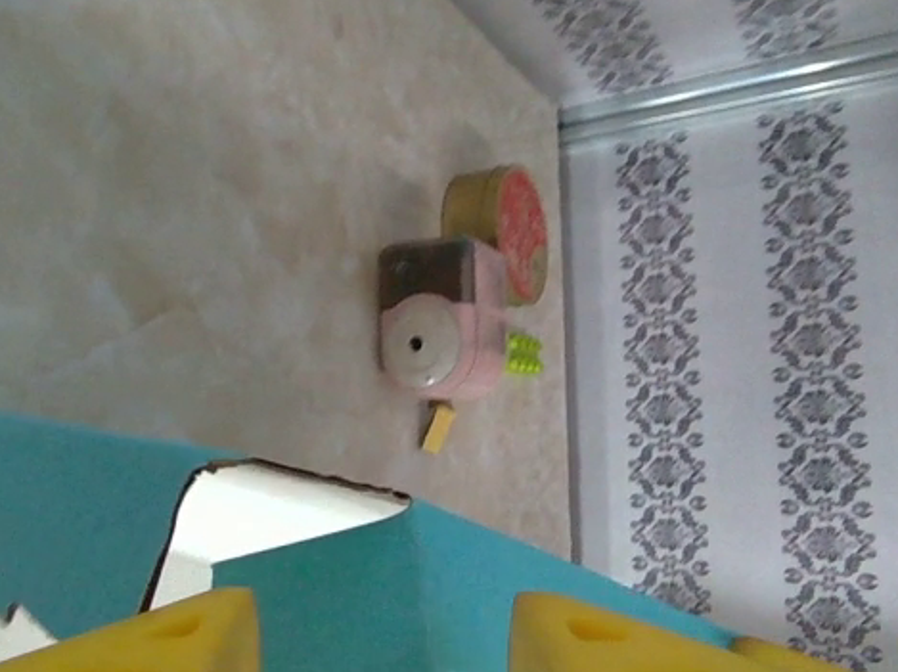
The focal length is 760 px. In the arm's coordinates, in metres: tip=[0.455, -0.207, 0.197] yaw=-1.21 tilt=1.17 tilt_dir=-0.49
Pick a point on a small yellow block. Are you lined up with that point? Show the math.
Small yellow block: at (443, 412)
Where the gripper would land if lowered straight down: (327, 621)
Gap right in the image ≈ 0.335 m
Gap up in the image ≈ 0.070 m
Image right, in the arm's axes = (cos(yaw), sin(yaw)) = (cos(-1.21), sin(-1.21)) = (0.353, -0.936)
Image up, in the arm's axes = (-sin(yaw), cos(yaw)) = (0.936, 0.353)
Move = gap right * image right + gap up * image up = 0.335 * (0.353, -0.936) + 0.070 * (0.936, 0.353) = (0.184, -0.289) m
Goal = tip + move = (0.455, -0.207) + (0.184, -0.289) = (0.639, -0.496) m
Length of the move = sqrt(0.184^2 + (-0.289)^2) = 0.343 m
Lined up (within 0.02 m)? 0.343 >= 0.02, so no
